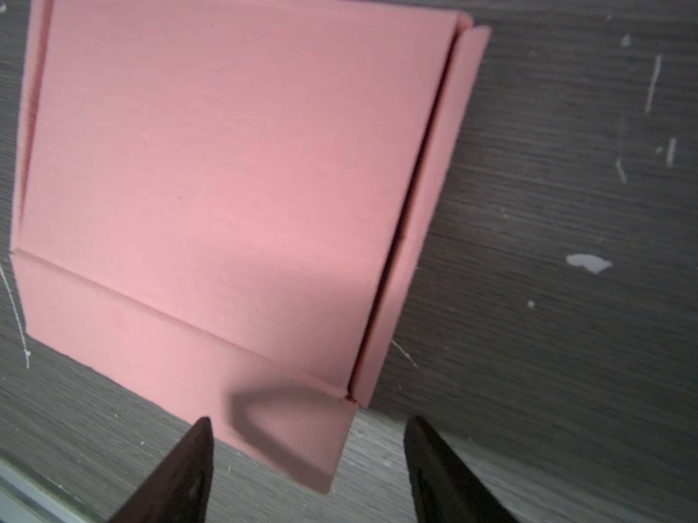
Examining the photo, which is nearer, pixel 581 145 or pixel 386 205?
pixel 386 205

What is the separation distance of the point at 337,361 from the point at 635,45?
5.37 inches

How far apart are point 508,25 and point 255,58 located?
93mm

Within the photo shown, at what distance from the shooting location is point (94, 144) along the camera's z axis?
9.2 cm

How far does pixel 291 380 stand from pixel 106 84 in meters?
0.111

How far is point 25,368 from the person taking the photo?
0.161 metres

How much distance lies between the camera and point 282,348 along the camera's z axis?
8.4 cm

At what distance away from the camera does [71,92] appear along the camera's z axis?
0.092 m

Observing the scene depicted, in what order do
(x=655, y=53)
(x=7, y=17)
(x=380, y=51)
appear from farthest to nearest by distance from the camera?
(x=7, y=17) > (x=655, y=53) > (x=380, y=51)

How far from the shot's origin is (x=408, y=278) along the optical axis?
82mm

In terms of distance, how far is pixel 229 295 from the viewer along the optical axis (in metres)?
0.086

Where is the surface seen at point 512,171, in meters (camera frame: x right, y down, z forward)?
(0.059, -0.031, 0.117)

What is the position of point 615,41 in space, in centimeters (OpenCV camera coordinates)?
(8.7, -6.8, 11.1)

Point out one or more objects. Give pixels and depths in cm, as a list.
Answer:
- box (229, 181): 8.5 cm

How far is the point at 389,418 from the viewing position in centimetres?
12.9

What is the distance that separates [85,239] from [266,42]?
0.089 metres

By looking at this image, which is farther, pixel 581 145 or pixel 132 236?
pixel 581 145

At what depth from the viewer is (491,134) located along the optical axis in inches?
4.62
